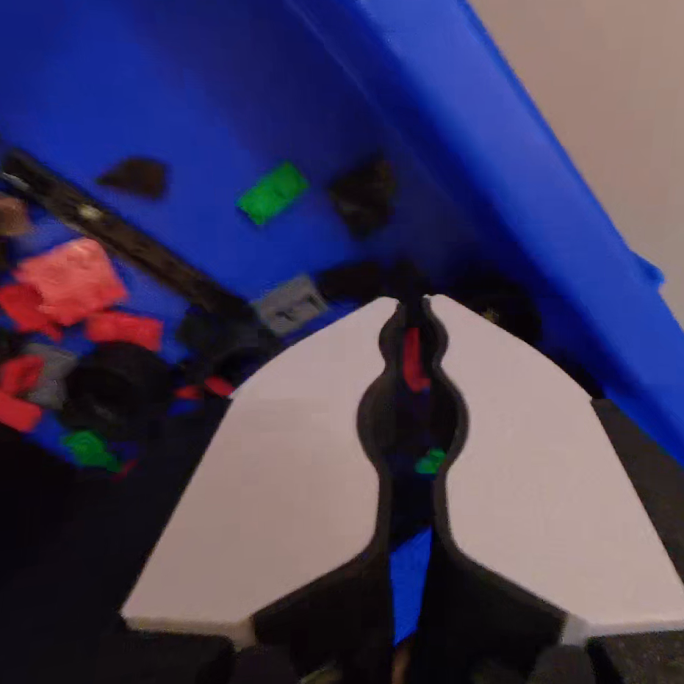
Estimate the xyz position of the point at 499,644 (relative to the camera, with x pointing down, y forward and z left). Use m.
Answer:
(0.037, 0.070, -0.020)

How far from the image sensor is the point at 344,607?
0.070 meters

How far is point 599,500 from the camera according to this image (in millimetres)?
74

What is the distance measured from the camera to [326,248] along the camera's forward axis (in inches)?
6.09

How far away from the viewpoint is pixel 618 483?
76 mm

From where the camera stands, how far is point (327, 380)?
10.0 cm

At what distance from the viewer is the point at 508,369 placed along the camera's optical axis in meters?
0.099

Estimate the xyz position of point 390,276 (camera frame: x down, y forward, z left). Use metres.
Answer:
(-0.017, 0.157, -0.015)

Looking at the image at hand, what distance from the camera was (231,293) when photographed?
15.7 cm

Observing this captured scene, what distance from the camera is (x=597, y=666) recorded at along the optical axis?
5.8 cm

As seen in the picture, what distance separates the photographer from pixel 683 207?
0.155 metres
